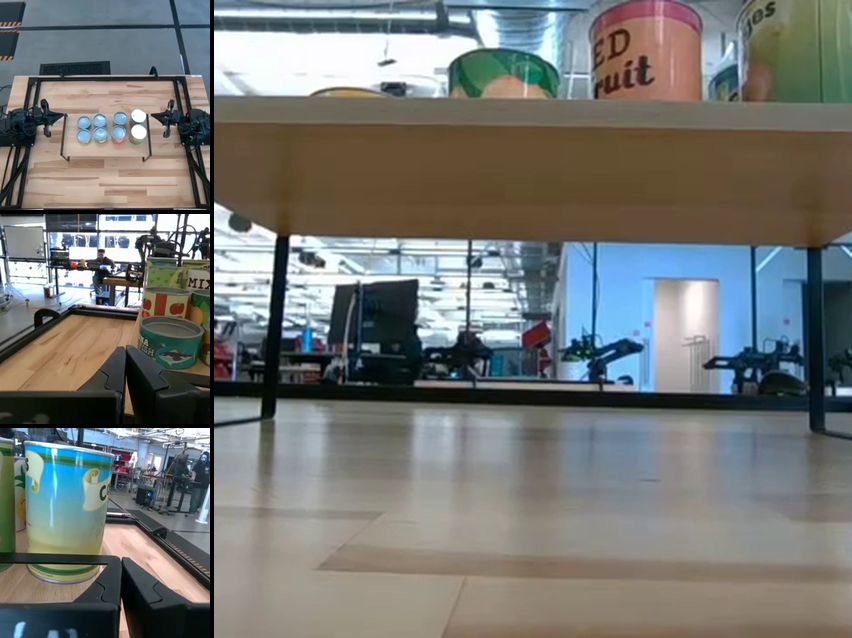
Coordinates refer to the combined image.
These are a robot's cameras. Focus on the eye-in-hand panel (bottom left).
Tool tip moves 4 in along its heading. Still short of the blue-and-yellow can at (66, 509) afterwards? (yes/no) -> No.
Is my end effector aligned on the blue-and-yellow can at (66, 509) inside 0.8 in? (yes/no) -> No.
